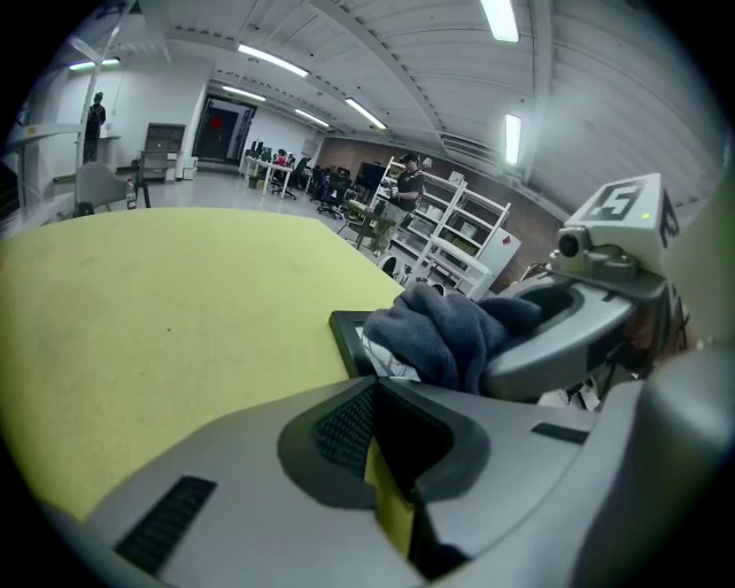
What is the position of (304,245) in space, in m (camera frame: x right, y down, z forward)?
(-0.113, -0.083, 0.283)

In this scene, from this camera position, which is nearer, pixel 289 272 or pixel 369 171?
pixel 289 272

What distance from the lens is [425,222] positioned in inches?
147.40

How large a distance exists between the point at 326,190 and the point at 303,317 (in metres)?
4.42

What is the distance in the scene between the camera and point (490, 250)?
289.2 centimetres

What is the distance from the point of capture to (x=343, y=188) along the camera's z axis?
3697 millimetres

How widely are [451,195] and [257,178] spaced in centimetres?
505.3

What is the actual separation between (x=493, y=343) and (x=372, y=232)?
8.812 ft

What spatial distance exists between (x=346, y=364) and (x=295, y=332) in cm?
5.1

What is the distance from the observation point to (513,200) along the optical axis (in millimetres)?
2844

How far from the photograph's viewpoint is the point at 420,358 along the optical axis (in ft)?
0.29

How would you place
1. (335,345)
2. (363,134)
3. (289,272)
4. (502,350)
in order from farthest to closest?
(363,134) > (289,272) > (335,345) > (502,350)

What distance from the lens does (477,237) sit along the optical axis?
333.7 cm

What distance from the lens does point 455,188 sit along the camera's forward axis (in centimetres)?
325.7

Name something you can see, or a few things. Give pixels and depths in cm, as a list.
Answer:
- cloth (442, 334): 8.5 cm

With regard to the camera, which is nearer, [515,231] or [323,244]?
[323,244]

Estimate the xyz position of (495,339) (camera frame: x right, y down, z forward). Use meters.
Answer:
(0.069, 0.026, 0.081)

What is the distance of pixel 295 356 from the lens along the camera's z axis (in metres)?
0.12
